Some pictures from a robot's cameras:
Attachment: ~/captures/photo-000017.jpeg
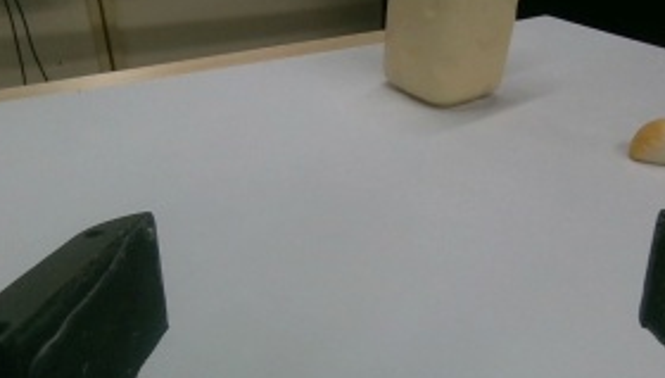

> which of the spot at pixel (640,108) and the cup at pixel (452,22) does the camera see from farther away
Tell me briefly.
It's the spot at pixel (640,108).
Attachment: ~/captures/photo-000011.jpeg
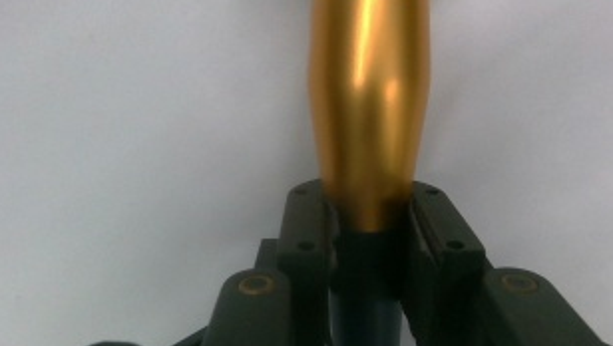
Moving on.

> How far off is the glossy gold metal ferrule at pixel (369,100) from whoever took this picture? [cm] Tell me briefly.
Estimated at 7.1 cm.
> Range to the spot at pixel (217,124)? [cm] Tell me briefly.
Approximately 11.5 cm.
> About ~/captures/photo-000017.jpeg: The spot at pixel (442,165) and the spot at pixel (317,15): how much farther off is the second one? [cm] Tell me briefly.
Estimated 148.0 cm.
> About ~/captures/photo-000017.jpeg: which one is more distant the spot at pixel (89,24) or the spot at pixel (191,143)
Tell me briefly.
The spot at pixel (89,24), I'd say.
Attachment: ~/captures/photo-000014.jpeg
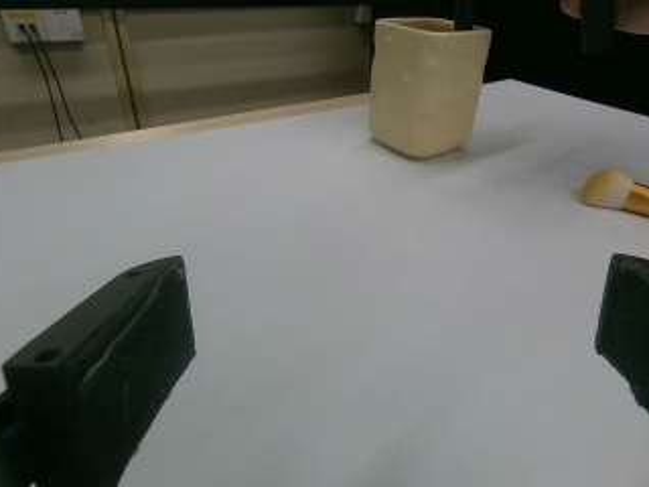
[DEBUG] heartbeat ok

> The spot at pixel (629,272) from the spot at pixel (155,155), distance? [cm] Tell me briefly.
About 38.6 cm.
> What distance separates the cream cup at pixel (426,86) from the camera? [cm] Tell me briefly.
It's about 35.8 cm away.
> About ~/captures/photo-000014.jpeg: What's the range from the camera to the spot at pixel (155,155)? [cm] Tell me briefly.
About 39.6 cm.
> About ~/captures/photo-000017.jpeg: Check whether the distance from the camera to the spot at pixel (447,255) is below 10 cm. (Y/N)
N.
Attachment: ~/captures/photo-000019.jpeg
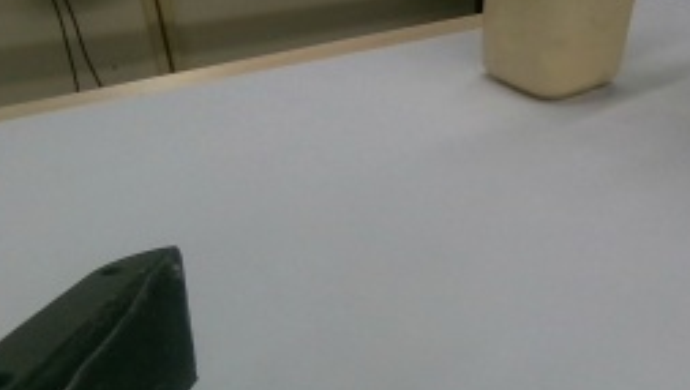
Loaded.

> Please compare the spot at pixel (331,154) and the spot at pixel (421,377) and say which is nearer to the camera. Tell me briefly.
Going with the spot at pixel (421,377).
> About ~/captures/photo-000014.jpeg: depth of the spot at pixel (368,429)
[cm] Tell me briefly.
Approximately 17.5 cm.
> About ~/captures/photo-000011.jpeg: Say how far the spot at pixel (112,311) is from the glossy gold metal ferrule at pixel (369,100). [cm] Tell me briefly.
The distance is about 9.5 cm.
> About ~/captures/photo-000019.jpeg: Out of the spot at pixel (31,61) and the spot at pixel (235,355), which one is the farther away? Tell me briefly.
The spot at pixel (31,61) is farther.
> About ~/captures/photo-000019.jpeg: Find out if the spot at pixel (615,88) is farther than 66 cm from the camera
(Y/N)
N.
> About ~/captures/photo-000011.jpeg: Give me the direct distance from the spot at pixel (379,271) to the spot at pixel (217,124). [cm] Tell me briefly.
Straight line: 5.9 cm.
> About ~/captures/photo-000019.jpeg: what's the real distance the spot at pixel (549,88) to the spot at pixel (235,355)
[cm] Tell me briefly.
I'd say 27.9 cm.
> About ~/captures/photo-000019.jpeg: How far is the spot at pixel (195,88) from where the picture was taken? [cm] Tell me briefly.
I'd say 44.6 cm.
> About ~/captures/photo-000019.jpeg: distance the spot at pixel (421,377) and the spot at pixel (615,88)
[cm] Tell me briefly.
Looks like 30.8 cm.
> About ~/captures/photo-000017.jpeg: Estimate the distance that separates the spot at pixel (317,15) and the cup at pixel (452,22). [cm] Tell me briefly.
I'd say 152.8 cm.
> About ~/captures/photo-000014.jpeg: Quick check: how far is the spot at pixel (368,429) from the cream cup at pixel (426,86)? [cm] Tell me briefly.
Around 28.2 cm, point to point.
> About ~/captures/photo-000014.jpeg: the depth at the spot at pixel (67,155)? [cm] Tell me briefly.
Approximately 38.9 cm.
